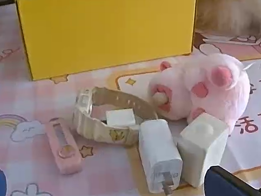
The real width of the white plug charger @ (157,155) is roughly 3.2 centimeters.
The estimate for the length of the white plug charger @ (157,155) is 6.9 centimeters.
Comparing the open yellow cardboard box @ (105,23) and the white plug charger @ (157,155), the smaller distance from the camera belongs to the white plug charger.
